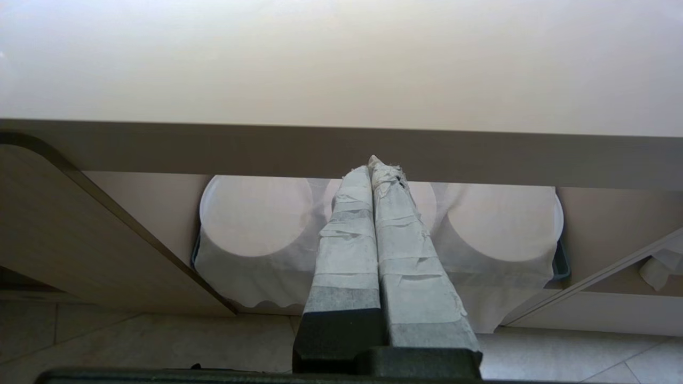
distance between the thin cloth at x=256, y=277 and the surface at x=485, y=155: 56.3 centimetres.
depth reading for the surface at x=278, y=291: 78.5 centimetres.
distance from the surface at x=230, y=130 to the cabinet at x=95, y=234: 39.7 centimetres.
camera distance the surface at x=146, y=264 minus the surface at x=485, y=155: 32.5 centimetres.
camera depth of the surface at x=50, y=133: 33.0 centimetres.
